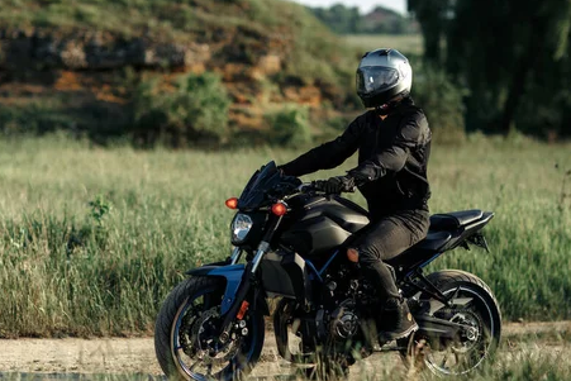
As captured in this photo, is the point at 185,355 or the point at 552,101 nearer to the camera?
the point at 185,355

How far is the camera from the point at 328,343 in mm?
6457

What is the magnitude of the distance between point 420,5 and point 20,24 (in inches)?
608

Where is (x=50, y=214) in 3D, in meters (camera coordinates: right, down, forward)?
(-2.66, 0.27, 11.10)

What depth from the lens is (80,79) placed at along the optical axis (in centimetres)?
3412

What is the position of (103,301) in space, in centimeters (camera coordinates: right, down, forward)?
(-163, 99, 878)

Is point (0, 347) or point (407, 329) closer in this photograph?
point (407, 329)

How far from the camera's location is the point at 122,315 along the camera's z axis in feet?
28.2

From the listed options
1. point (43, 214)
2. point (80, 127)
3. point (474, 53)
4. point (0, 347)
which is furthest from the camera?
point (474, 53)

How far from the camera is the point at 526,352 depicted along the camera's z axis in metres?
5.98

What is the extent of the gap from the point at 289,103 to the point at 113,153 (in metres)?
11.6

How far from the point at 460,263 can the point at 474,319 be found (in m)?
3.21

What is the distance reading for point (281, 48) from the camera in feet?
121

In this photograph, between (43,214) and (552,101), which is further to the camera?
(552,101)

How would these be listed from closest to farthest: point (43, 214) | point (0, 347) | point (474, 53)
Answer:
point (0, 347), point (43, 214), point (474, 53)

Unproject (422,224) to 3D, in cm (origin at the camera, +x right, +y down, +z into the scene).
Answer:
(93, 23, 679)

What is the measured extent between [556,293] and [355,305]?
4.00m

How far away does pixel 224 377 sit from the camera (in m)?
6.34

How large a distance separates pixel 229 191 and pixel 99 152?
31.8ft

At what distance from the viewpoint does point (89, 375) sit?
263 inches

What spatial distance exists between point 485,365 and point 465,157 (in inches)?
875

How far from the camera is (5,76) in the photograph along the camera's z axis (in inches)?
1333

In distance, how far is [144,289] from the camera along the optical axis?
905cm
